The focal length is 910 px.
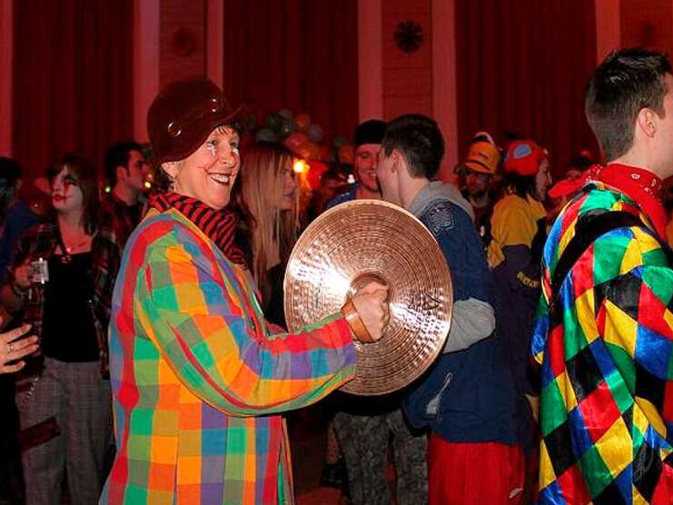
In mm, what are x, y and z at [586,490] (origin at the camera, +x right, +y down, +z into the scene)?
(498, 474, 1812)

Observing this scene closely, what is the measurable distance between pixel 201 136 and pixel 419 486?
209 cm

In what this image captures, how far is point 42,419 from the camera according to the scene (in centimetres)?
361

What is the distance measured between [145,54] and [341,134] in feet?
10.5

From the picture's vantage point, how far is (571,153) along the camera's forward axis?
39.6ft

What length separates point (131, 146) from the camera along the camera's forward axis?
4.34 m

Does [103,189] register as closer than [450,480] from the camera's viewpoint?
No

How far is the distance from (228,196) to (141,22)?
11894 mm

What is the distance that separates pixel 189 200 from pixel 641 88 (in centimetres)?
98

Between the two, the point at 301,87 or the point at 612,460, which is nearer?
the point at 612,460

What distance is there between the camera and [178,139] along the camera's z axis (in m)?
1.92

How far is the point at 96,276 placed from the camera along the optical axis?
371cm

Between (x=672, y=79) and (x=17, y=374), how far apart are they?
303cm

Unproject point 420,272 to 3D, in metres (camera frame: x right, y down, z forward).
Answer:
(0.20, 0.05, 2.22)

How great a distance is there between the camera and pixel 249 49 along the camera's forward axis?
12744 millimetres

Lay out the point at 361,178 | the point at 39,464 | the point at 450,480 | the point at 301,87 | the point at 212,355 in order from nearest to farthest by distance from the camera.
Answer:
the point at 212,355 < the point at 450,480 < the point at 39,464 < the point at 361,178 < the point at 301,87

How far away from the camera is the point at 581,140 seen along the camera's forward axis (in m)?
12.1

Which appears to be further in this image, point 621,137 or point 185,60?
point 185,60

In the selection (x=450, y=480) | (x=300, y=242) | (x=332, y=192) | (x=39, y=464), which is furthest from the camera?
(x=332, y=192)

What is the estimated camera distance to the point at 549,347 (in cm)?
192

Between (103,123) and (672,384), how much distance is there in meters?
12.4

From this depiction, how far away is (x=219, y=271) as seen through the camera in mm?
1844

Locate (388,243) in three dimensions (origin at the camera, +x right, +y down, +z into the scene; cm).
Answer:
(13, -2, 223)
